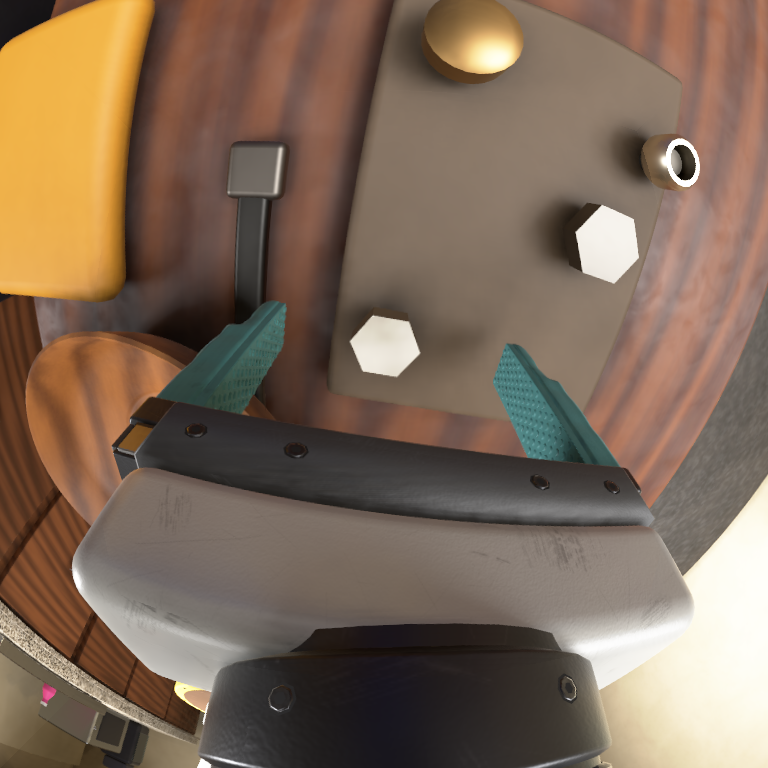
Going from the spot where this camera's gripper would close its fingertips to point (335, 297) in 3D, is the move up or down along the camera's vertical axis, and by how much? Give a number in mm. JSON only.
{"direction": "up", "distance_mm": 33}

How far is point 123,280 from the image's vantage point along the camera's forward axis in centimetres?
20.5

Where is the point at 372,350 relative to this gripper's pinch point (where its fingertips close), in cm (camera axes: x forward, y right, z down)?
(0.5, -1.1, 0.3)

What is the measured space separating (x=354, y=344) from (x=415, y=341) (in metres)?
0.031

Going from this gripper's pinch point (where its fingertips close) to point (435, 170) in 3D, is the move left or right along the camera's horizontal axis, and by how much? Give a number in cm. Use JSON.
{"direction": "right", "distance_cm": 2.1}

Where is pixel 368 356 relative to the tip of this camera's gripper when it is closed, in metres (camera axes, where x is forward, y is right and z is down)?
(0.007, -0.013, 0.006)

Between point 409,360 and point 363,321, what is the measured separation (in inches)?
1.23

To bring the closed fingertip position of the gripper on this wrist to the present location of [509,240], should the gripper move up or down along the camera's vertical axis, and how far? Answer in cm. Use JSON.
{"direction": "up", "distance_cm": 5.7}

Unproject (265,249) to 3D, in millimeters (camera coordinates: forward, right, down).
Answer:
(202, -69, -79)

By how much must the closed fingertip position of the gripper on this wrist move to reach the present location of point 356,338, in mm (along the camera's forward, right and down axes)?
(2, -19, -3)

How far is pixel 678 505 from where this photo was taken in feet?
4.790

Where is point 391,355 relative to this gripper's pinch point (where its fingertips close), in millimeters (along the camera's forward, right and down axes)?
(7, -1, 6)

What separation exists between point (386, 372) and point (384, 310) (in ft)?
0.106

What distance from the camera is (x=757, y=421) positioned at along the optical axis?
1.203m

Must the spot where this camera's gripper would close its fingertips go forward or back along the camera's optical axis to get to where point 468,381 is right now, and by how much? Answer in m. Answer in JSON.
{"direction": "forward", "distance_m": 0.041}

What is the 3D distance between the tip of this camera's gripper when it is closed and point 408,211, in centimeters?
6.9

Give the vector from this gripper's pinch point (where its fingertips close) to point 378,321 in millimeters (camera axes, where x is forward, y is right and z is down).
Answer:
(-2, -8, -11)

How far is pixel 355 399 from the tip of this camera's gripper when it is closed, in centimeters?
8.7

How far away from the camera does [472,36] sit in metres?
0.105

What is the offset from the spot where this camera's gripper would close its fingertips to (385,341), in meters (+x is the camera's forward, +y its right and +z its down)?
(0.003, -0.004, -0.001)
